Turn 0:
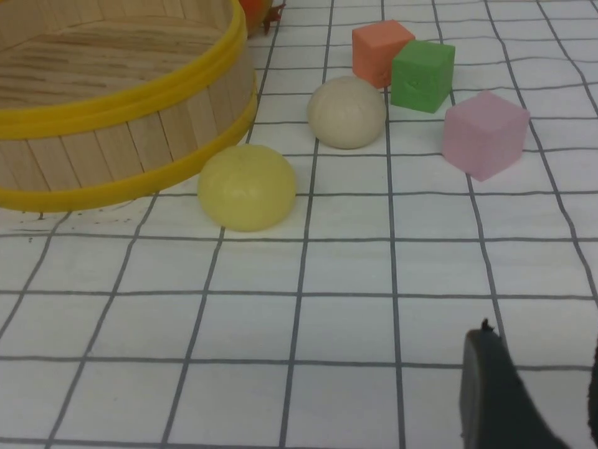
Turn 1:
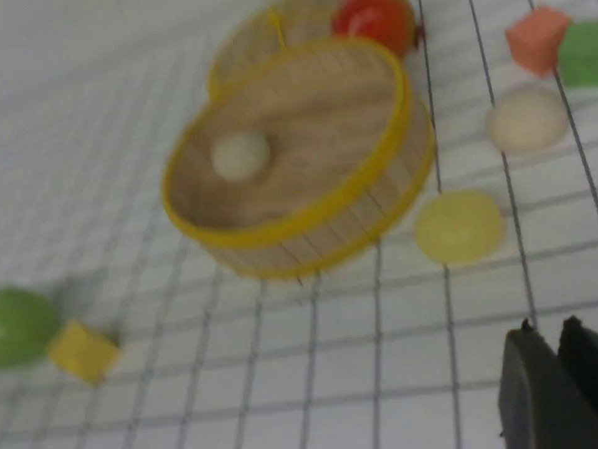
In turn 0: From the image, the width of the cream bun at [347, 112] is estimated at 51 mm.
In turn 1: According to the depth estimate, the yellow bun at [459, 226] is 352 mm from the camera.
